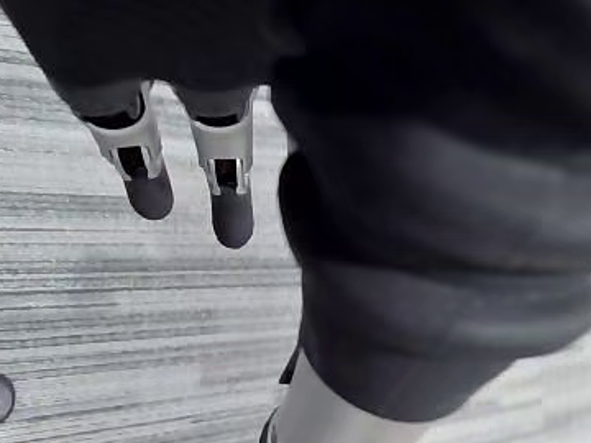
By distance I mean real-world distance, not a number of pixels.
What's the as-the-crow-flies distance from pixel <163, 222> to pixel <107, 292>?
Estimated: 0.104 m.
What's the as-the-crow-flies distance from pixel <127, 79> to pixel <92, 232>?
Estimated: 0.485 m.
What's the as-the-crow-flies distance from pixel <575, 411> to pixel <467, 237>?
Estimated: 1.082 m.
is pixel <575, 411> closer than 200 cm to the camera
Yes.
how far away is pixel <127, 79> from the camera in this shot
Its depth is about 0.106 m.
